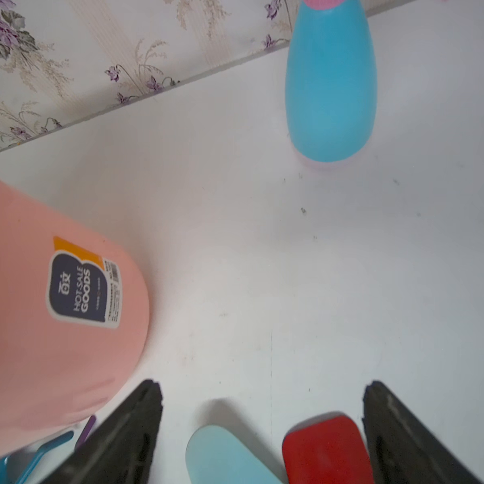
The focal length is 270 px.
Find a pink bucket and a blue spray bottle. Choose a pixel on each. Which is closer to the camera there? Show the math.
Pink bucket: at (58, 343), depth ≈ 16.4 cm
Blue spray bottle: at (332, 67), depth ≈ 19.9 cm
Comparison: 16.4 < 19.9
Closer to the camera: pink bucket
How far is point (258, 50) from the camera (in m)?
0.383
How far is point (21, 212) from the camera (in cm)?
16.0
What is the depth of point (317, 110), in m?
0.225
